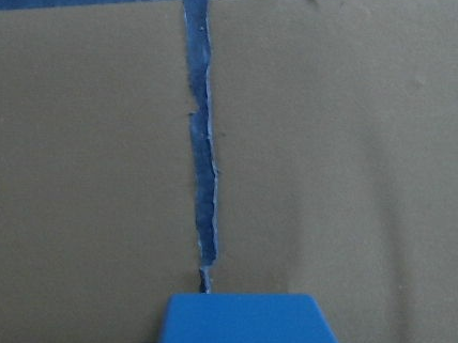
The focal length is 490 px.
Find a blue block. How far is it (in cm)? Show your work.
Pixel: (207, 327)
Edge pixels: (163, 328), (329, 328)
Apparent span = 329 - 163 = 166 px
Physical span ≈ 4.7 cm
Depth = focal length · physical span / apparent span = 490 · 4.7 / 166 = 13.9 cm
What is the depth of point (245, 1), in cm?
18.4
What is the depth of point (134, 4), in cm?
18.5
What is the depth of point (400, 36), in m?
0.18
